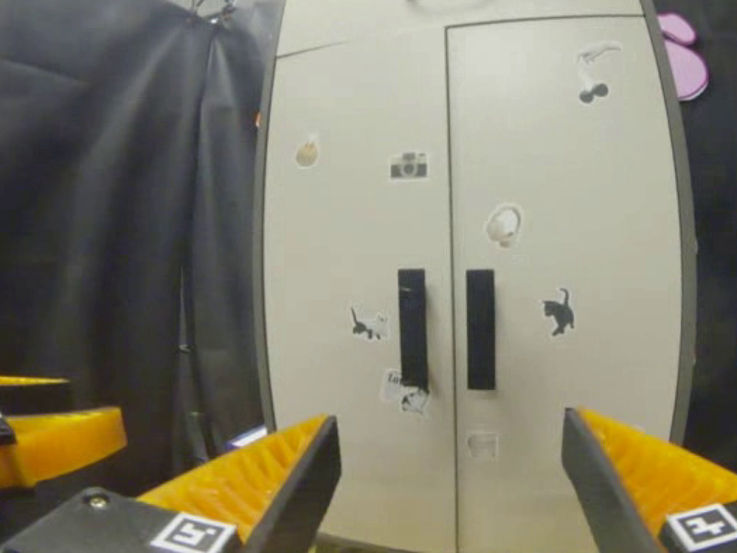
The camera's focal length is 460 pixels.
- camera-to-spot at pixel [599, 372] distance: 43.6 cm
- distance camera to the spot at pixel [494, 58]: 46.1 cm
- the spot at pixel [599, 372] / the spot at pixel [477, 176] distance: 28.3 cm
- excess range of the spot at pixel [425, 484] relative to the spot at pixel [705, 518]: 45.1 cm
